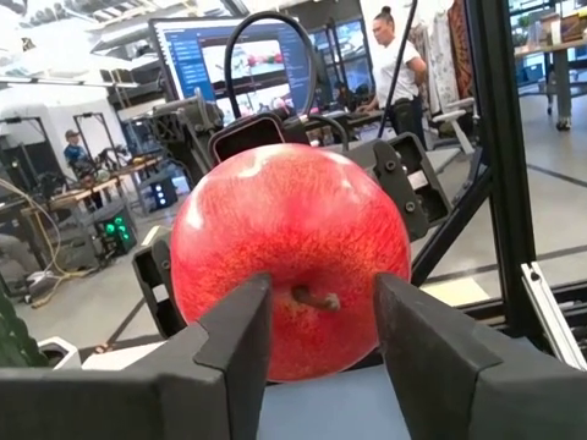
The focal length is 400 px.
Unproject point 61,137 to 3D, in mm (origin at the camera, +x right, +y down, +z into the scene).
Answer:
(-2922, -1041, 4879)

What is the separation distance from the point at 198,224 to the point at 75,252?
198.02 inches

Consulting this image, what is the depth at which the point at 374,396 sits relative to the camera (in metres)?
0.49

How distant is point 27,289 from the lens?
384.8cm

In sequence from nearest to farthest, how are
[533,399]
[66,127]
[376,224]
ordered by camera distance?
[533,399]
[376,224]
[66,127]

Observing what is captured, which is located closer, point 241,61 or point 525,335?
point 525,335

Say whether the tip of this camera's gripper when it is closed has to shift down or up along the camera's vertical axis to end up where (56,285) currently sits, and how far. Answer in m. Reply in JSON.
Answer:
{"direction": "down", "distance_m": 0.677}

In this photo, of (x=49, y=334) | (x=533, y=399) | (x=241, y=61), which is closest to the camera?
(x=533, y=399)

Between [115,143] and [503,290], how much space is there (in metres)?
5.51

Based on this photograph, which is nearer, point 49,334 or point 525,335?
point 525,335

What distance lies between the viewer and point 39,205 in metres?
4.25

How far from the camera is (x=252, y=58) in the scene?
54.98 inches

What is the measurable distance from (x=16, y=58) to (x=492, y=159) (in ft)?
18.18

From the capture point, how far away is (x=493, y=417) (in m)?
0.06

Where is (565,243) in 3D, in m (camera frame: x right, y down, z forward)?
(1.698, 0.149, 2.500)

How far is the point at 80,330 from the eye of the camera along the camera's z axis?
2.94 metres

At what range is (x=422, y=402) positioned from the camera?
0.08 metres

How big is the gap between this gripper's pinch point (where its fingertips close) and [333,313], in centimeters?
1.2

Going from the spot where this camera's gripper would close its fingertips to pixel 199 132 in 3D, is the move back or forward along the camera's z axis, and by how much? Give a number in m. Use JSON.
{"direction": "forward", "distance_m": 0.322}

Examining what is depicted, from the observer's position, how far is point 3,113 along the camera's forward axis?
4418mm

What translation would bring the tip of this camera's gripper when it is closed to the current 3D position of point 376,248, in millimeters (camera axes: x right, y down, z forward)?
(17, -12, 7)

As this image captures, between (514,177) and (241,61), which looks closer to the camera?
(514,177)

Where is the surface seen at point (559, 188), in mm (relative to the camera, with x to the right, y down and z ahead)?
(2215, -260, 3340)

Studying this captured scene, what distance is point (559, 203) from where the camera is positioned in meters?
3.08

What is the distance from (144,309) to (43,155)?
283.1 cm

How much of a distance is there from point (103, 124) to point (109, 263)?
1926 mm

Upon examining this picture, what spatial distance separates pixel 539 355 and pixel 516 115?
0.47m
